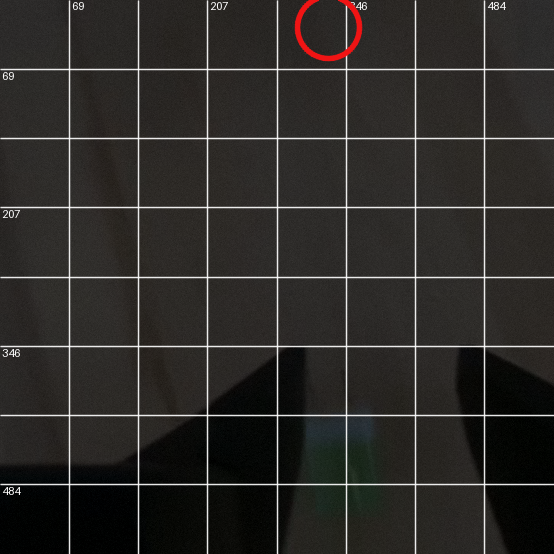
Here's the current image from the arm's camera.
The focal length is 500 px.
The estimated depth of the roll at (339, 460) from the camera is 20 cm.
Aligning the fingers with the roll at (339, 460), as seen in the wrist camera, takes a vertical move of 8 cm down.
